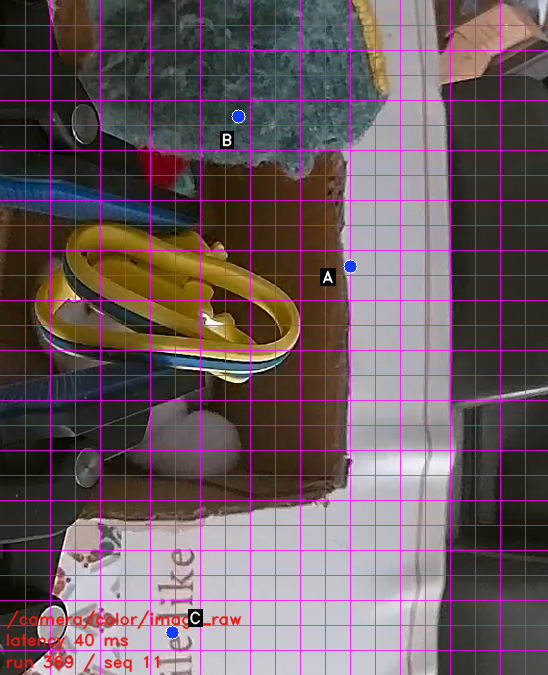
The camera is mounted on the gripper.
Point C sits 31.4 cm from the camera.
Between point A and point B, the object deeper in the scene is point A.
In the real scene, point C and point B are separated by 32.2 cm, point to point.
